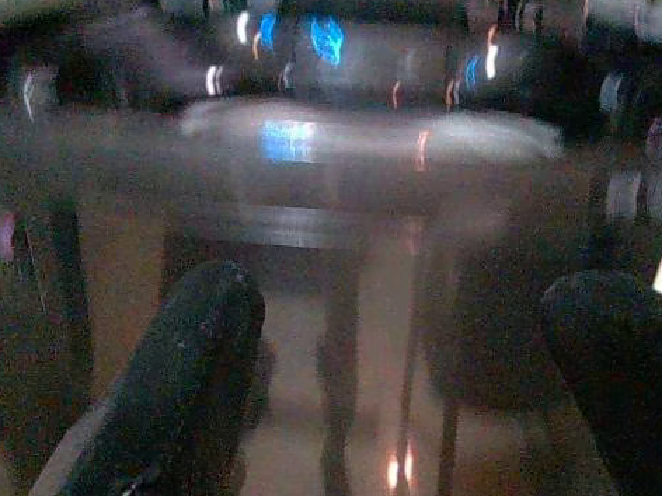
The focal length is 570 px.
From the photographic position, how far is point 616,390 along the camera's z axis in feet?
0.26

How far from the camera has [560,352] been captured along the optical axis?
96 mm

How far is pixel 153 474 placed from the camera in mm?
57

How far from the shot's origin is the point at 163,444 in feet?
0.20

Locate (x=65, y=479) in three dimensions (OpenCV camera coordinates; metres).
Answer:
(-0.027, 0.024, 0.059)

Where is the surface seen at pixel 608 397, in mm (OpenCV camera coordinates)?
(41, 22, 80)

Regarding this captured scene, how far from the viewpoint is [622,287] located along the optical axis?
8.4cm

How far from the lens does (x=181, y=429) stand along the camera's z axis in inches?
2.44

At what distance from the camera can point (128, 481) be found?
0.06 metres

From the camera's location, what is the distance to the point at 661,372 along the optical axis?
0.219 ft

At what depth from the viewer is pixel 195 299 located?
0.09 m

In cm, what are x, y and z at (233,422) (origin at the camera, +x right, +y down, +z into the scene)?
(-1.4, 2.5, 8.0)
